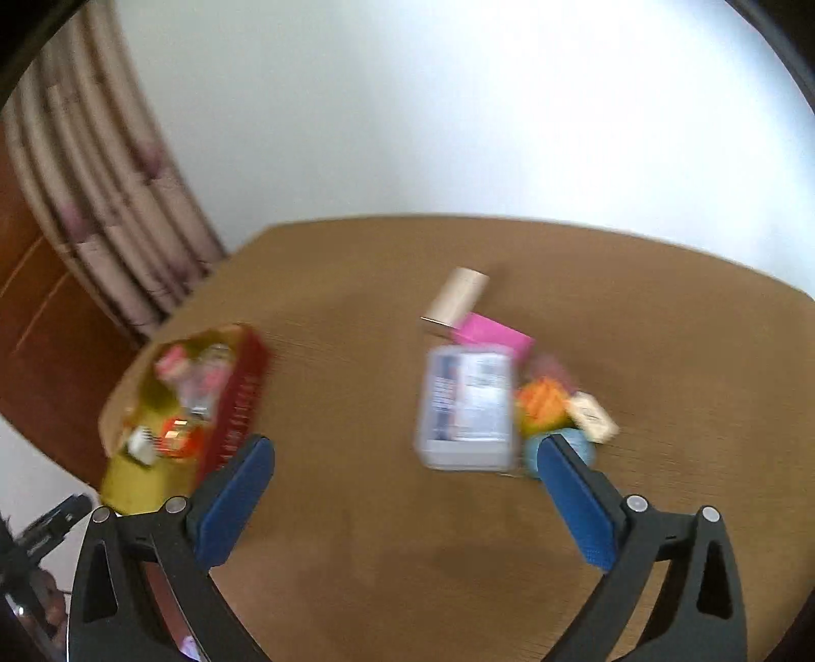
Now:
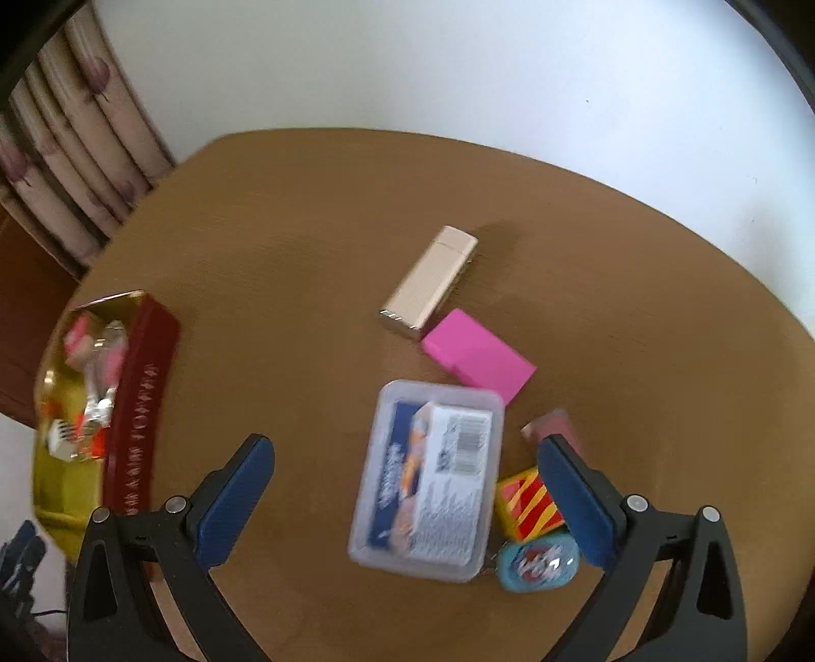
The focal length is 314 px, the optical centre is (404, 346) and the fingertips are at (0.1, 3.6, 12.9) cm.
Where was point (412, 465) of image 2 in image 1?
[454, 387]
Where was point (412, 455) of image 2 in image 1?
[453, 381]
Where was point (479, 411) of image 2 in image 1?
[495, 354]
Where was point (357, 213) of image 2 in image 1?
[398, 269]
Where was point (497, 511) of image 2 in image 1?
[518, 418]
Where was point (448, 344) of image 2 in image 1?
[471, 331]
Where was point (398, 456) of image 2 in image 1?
[443, 383]
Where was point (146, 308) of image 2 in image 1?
[243, 333]
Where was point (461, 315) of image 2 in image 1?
[478, 316]
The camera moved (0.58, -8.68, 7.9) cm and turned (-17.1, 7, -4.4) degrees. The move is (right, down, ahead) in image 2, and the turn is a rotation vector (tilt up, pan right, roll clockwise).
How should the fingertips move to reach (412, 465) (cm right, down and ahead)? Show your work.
Match in image 1: (454, 387)
Lens distortion: small
Corrected for the turn = (454, 387) rotated by (17.1, -7, 4.4) degrees = (415, 295)
Parallax in y = 295 - 465 = -170 px
Pixels from centre = 295 - 346 = -51 px
Depth = (focal length * move down - pixels from centre * move ahead) / parallax = (314 * (-8.68) - (-51) * 7.9) / (-170) = (-2725.52 - (-402.9)) / (-170) = -2322.62 / (-170) = 13.7 cm
Right of the camera ≈ 0.4 cm
Down from the camera ≈ 5.5 cm
Offset = (right, down, depth) - fingertips = (0.4, 5.5, 13.7) - (0.1, 3.6, 12.9) = (0.3, 1.9, 0.8) cm
Would closing now pinch that exact spot? no
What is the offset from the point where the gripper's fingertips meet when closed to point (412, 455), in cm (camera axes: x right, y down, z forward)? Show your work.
Match in image 1: (453, 381)
Lens distortion: small
Corrected for the turn = (453, 381) rotated by (17.1, -7, 4.4) degrees = (415, 289)
Parallax in y = 289 - 455 = -166 px
Pixels from centre = 289 - 346 = -57 px
Depth = (focal length * move down - pixels from centre * move ahead) / parallax = (314 * (-8.68) - (-57) * 7.9) / (-166) = (-2725.52 - (-450.3)) / (-166) = -2275.22 / (-166) = 13.7 cm
Right of the camera ≈ 0.4 cm
Down from the camera ≈ 5.0 cm
Offset = (right, down, depth) - fingertips = (0.4, 5.0, 13.7) - (0.1, 3.6, 12.9) = (0.3, 1.4, 0.8) cm
Would closing now pinch that exact spot? maybe
